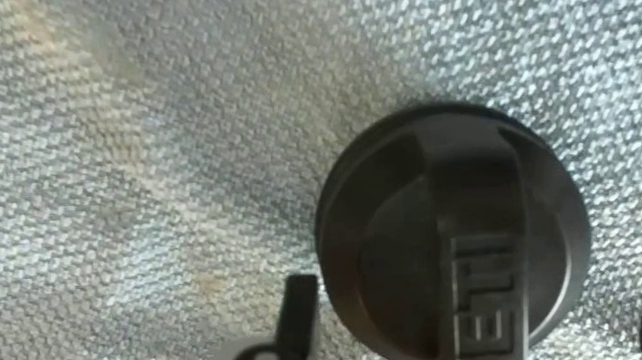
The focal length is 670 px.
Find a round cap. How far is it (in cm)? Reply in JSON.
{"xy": [395, 253], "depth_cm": 16.3}
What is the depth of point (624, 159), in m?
0.220
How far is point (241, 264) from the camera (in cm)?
23.2
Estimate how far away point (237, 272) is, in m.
0.233
